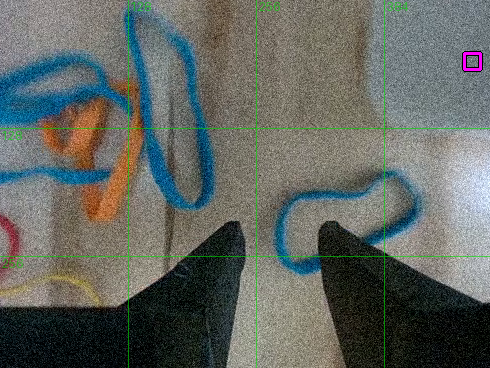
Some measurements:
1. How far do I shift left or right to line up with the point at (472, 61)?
About 46 millimetres right, I think.
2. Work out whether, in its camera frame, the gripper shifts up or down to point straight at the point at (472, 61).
Nudge it up.
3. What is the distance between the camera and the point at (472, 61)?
86 millimetres.
